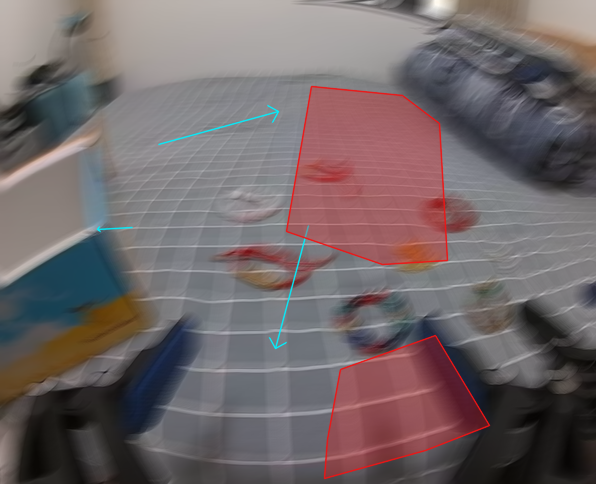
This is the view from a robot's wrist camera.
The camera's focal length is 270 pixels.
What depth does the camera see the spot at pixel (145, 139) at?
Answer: 0.639 m
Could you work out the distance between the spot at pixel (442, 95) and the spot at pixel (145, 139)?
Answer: 0.976 m
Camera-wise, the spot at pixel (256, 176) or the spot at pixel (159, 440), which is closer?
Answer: The spot at pixel (159, 440)
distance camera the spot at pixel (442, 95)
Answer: 0.769 m
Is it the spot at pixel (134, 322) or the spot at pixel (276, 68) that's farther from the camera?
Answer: The spot at pixel (276, 68)
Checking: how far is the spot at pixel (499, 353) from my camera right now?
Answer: 0.191 m
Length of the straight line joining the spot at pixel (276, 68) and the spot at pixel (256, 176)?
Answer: 0.930 m
